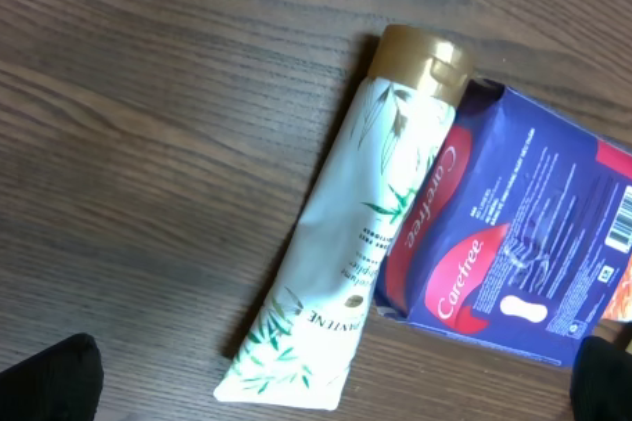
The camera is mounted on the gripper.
Which direction and how far sideways to align the fingertips with the tube at [290, 369] (centimeters)?
Answer: 2 centimetres to the left
